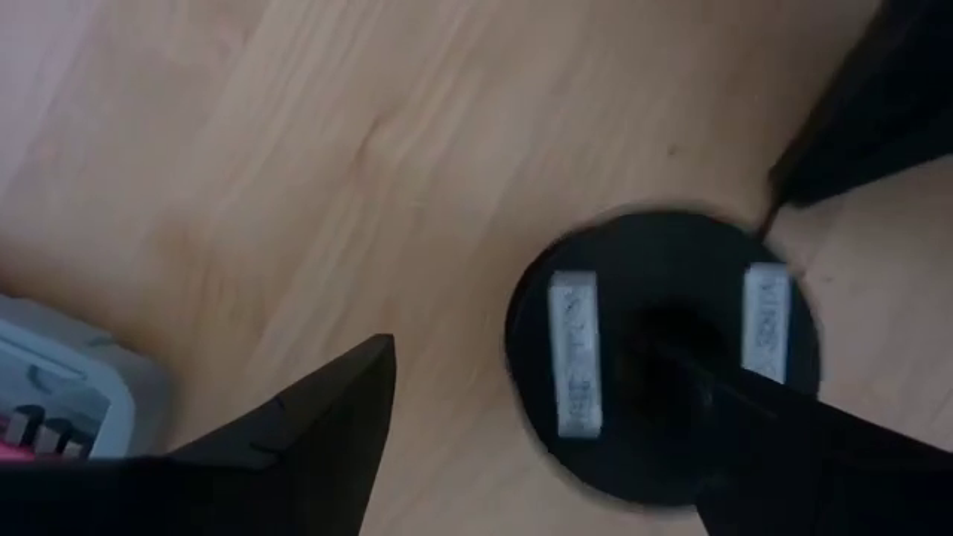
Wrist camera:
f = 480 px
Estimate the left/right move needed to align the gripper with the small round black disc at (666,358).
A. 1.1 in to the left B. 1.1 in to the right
B. 1.1 in to the right
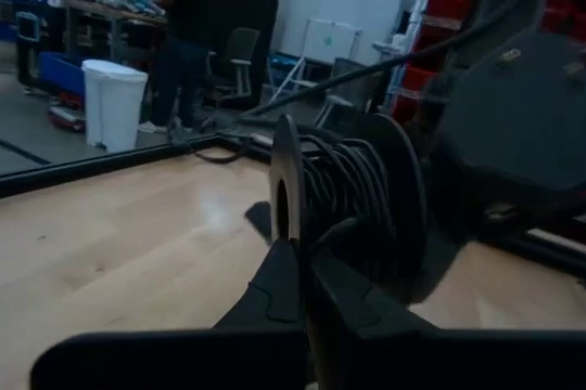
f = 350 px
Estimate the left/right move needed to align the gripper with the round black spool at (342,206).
0.5 in to the right
